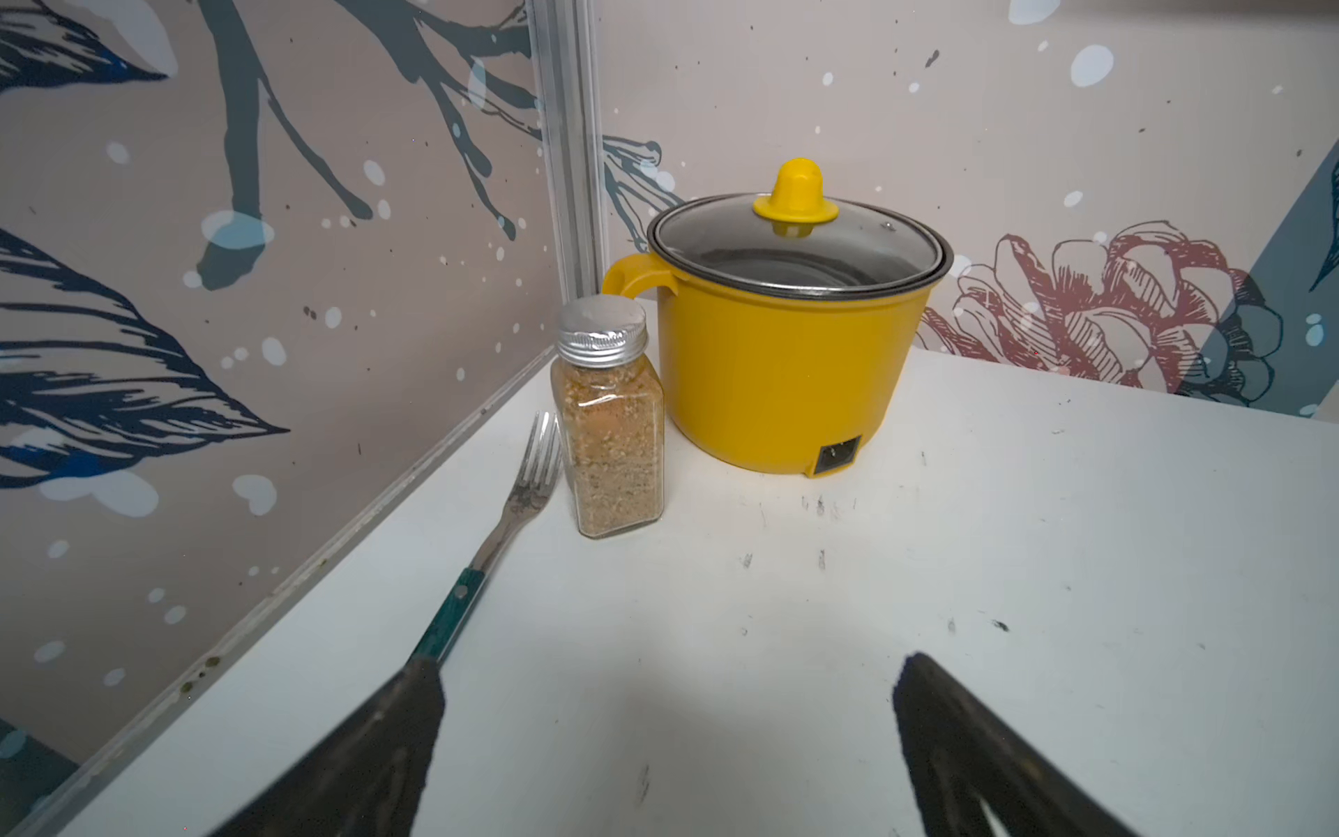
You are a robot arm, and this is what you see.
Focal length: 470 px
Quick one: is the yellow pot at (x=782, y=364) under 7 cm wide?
No
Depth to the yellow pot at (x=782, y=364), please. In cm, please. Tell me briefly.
The yellow pot at (x=782, y=364) is at a depth of 24.3 cm.
